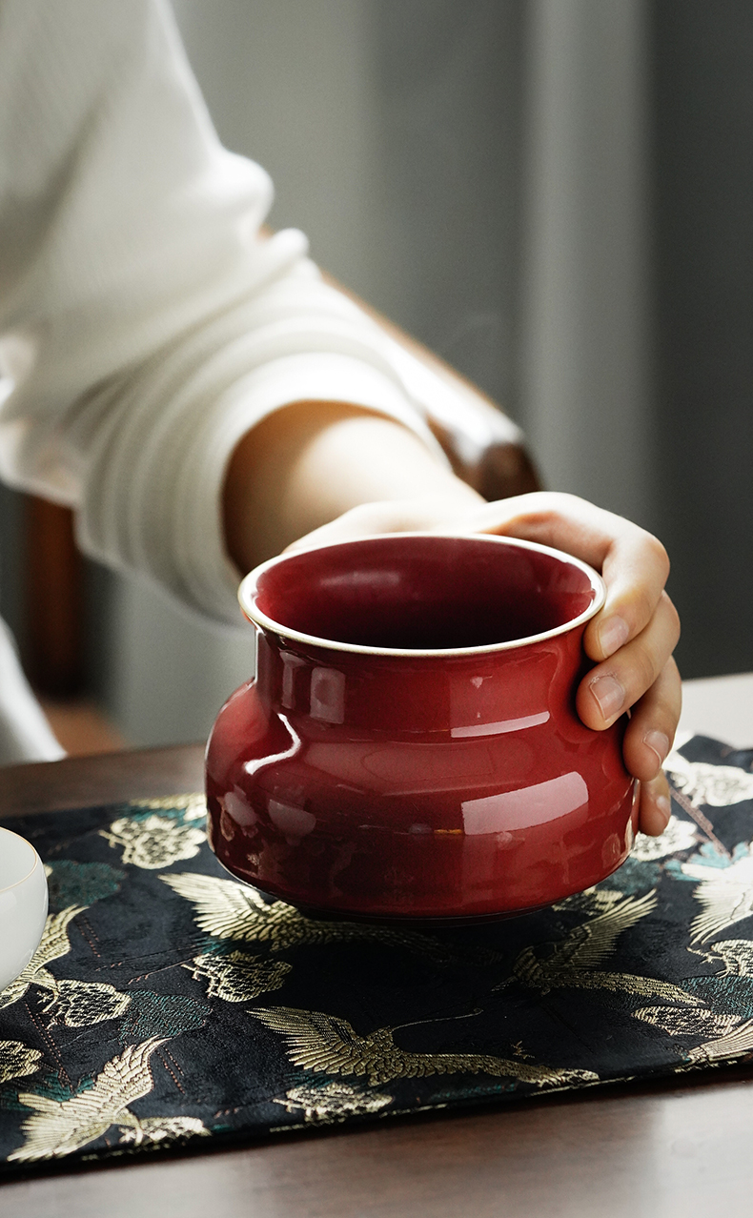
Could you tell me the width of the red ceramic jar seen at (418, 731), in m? 0.118 meters.
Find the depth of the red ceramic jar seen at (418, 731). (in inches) 20.7 inches.
